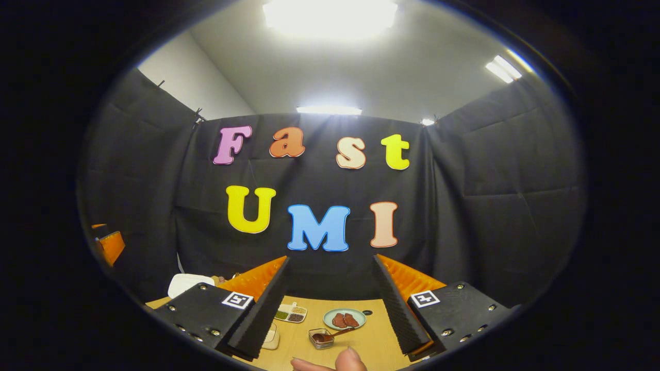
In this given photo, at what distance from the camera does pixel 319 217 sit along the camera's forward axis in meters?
0.880

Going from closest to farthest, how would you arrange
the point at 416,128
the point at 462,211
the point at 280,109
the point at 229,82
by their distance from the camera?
the point at 462,211, the point at 416,128, the point at 229,82, the point at 280,109

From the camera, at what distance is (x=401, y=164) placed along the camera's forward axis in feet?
3.102

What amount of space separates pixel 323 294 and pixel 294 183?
0.788 m

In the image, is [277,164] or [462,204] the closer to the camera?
[462,204]

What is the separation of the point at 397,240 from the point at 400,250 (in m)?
0.074

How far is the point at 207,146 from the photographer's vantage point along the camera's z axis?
0.890m

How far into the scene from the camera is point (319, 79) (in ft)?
6.027

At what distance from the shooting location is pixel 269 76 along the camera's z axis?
1.701 meters

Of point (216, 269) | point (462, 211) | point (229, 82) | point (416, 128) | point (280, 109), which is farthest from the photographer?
point (280, 109)

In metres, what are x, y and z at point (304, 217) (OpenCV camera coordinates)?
(-0.143, 0.174, 0.876)

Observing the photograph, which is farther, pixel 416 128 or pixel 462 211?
pixel 416 128

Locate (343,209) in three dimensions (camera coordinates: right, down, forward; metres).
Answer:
(0.067, 0.127, 0.888)

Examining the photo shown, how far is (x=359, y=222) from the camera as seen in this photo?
0.879 m

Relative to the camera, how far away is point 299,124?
3.224ft

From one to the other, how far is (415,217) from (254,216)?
3.056 ft

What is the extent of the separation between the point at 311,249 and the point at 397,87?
8.153ft

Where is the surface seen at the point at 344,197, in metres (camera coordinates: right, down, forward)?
(0.076, 0.052, 0.906)

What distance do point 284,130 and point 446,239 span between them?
3.947ft

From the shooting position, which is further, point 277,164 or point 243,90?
point 243,90

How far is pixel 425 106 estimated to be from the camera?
81.98 inches

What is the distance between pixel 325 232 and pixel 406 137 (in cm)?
86.3

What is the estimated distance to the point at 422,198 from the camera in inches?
35.02
